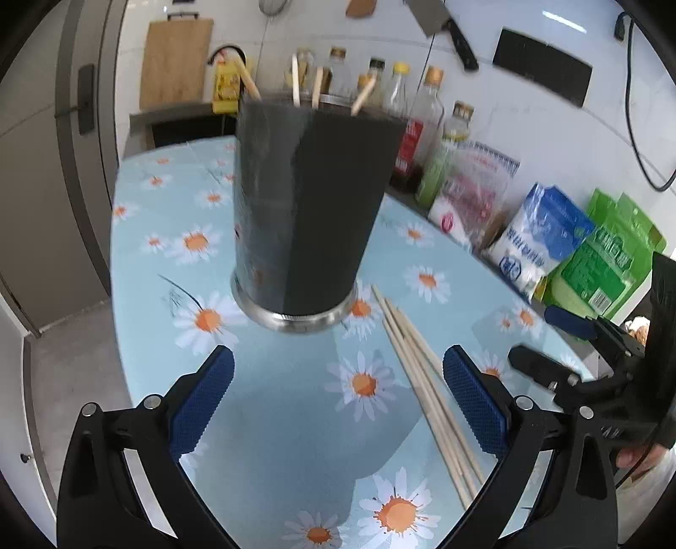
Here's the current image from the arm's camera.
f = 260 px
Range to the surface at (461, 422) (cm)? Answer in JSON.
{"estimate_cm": 16.8}

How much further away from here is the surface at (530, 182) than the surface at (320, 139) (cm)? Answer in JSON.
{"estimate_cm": 21.4}

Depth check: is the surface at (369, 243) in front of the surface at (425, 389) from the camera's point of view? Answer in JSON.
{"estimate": false}

